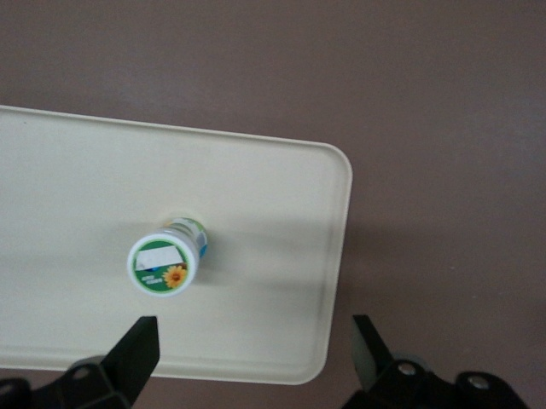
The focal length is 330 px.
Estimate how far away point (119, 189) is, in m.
0.335
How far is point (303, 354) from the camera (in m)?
0.373
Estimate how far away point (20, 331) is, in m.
0.349
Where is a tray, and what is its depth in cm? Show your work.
Location: (90, 183)
Edge pixels: (161, 375), (176, 127)
Apparent span = sqrt((176 - 161)^2 + (375 - 127)^2) = 248 px
Real span: about 27.1 cm
Distance from the camera = focal length * real span / apparent span = 330 * 27.1 / 248 = 36.1 cm
